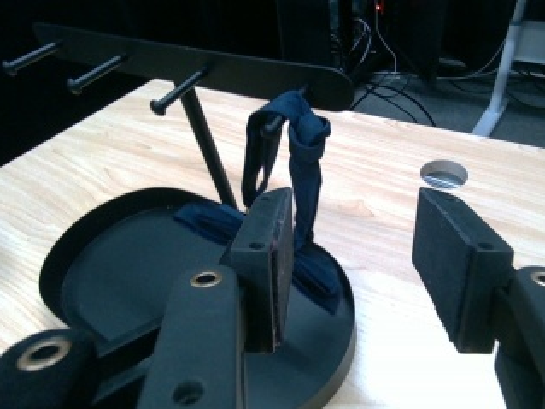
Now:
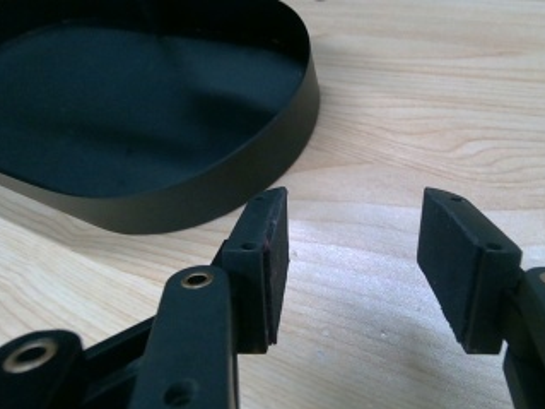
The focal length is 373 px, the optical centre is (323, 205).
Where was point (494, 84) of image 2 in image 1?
hidden
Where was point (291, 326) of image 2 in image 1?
out of view
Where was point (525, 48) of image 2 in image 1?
hidden
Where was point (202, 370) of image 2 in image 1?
on the gripper
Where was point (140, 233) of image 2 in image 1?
out of view
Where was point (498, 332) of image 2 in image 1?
on the gripper
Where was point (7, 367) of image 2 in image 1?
on the gripper
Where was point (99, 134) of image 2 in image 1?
hidden
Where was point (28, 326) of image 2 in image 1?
out of view
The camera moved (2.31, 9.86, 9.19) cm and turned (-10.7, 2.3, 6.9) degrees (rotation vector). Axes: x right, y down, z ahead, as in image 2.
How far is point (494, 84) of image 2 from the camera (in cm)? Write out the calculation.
In image 1: hidden, so can't triangulate
Estimated depth ≈ 18.9 cm
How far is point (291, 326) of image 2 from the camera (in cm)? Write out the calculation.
In image 1: out of view, so can't triangulate
Estimated depth ≈ 13.5 cm
